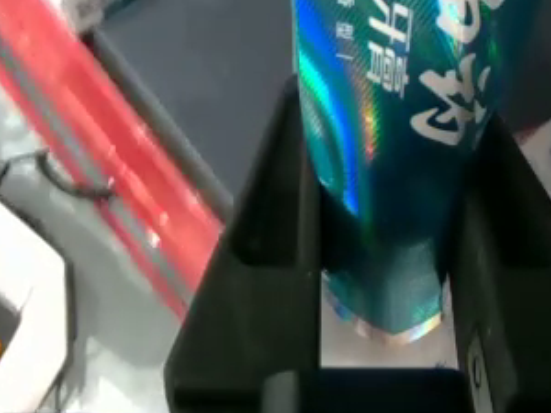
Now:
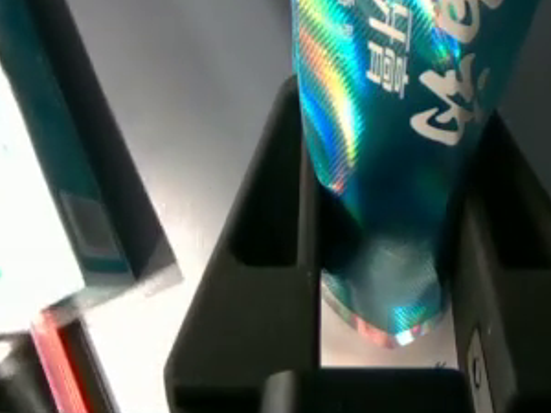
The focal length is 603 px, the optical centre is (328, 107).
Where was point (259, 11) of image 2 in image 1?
out of view
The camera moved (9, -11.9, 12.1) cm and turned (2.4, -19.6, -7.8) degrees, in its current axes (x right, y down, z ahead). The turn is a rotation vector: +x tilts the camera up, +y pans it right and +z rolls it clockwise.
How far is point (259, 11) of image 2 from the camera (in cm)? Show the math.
Match in image 1: out of view, so can't triangulate
Depth by eye: about 28.5 cm
